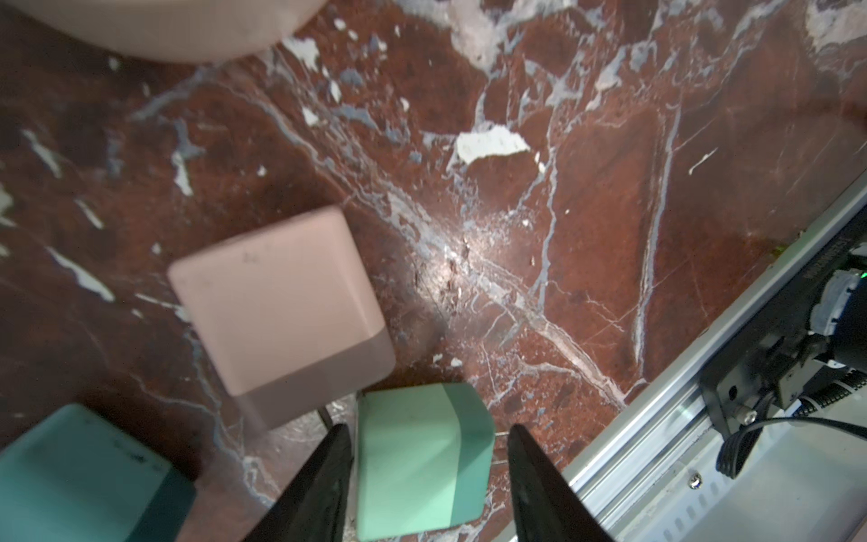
> Which direction, left or right from the camera's perspective, does the light green plug at (422,459) travel if someone pushes it directly toward the pink plug at (282,305)?
Left.
> Which way should the darker teal plug at (85,474) slide to get farther from the centre of the photo, left or right?
Left.
> Moving the darker teal plug at (85,474) the greatest distance sideways to touch a side border, which border, right or left, would it touch?
Right.
> If a printer prints this photo starting from its top edge, which of the pink plug at (282,305) or the darker teal plug at (85,474) gets printed first?
The pink plug.
> Leave the leftmost of the two items and take the other. Which one gets taken, the light green plug at (422,459) or the pink plug at (282,305)?
The light green plug.
